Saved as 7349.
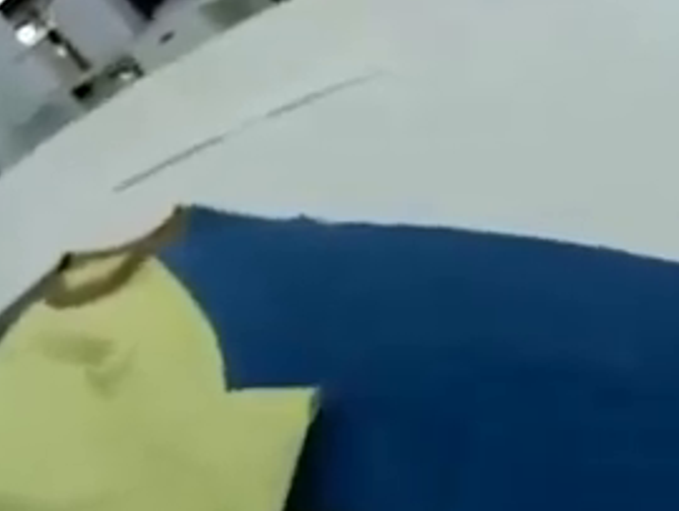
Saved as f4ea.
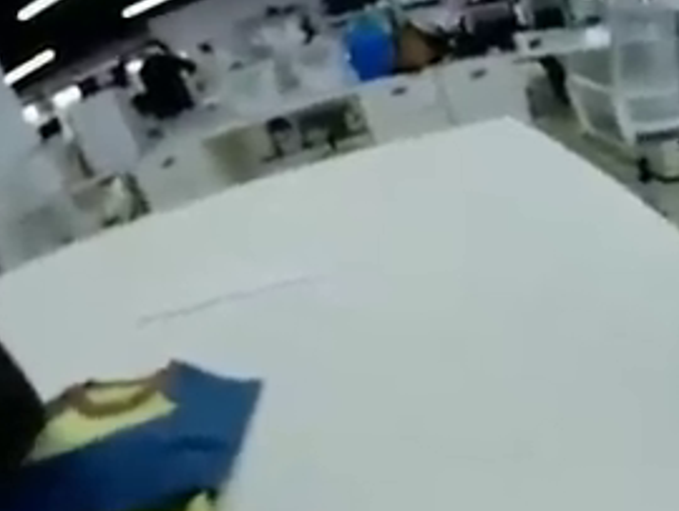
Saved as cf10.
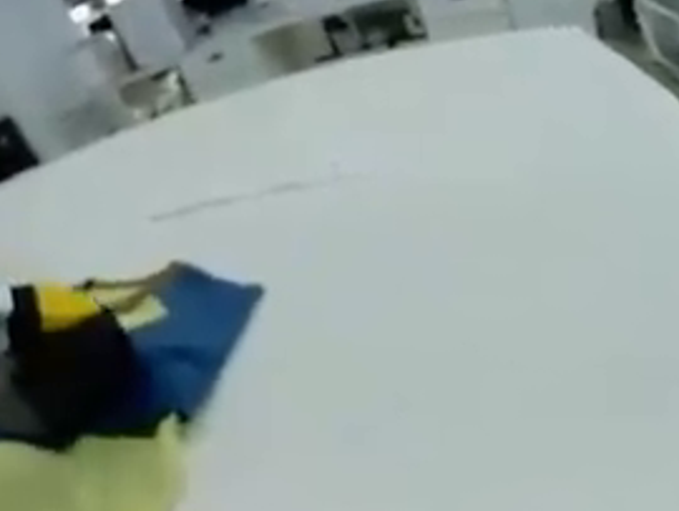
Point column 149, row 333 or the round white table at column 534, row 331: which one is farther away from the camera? Point column 149, row 333.
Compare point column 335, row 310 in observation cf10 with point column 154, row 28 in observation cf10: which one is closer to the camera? Point column 335, row 310 in observation cf10.
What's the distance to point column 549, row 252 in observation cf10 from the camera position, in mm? 388 millimeters.
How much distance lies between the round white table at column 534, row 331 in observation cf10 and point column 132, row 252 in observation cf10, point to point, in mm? 453 millimeters.
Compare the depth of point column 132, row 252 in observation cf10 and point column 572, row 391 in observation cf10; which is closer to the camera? Point column 572, row 391 in observation cf10.
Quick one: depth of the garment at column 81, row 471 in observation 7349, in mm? 189 millimeters.
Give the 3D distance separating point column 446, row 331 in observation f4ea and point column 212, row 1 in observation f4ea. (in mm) 7208 millimeters.
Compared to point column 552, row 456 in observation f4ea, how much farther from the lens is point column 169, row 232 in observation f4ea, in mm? 752 millimeters.
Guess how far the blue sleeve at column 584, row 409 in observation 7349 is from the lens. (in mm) 140 millimeters.
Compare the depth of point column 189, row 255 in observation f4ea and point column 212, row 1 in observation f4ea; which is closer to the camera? Point column 189, row 255 in observation f4ea.
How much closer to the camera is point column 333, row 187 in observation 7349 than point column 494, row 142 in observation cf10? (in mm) 273 millimeters.
